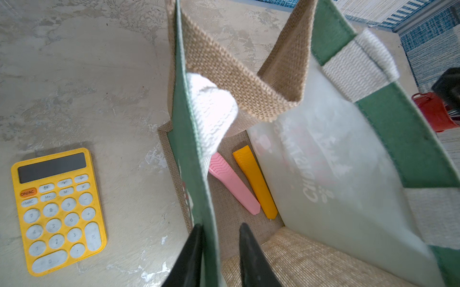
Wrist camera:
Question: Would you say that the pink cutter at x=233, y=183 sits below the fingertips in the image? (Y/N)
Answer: N

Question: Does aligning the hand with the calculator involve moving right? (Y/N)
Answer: N

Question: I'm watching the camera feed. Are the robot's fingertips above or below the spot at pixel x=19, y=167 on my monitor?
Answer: below

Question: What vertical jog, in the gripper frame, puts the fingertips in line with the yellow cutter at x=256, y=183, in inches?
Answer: down by 4.8

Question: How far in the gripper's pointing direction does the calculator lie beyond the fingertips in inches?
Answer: 3.5

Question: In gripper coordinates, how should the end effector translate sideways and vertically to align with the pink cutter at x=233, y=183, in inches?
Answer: right by 0.8, down by 4.3

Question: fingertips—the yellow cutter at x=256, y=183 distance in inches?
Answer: 8.8

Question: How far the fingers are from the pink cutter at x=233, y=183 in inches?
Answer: 7.7

